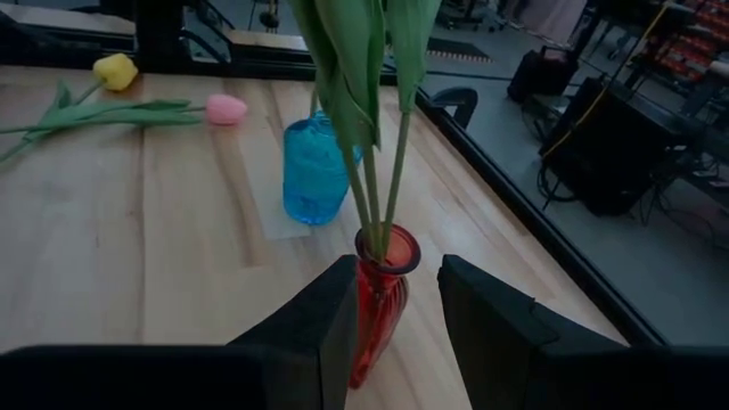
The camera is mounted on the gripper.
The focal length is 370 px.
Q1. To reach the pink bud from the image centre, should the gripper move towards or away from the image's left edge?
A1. towards

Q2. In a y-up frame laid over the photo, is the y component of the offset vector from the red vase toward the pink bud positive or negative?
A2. positive

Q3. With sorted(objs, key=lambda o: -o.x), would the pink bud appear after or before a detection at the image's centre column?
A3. after

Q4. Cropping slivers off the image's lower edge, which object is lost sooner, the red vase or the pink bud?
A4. the red vase

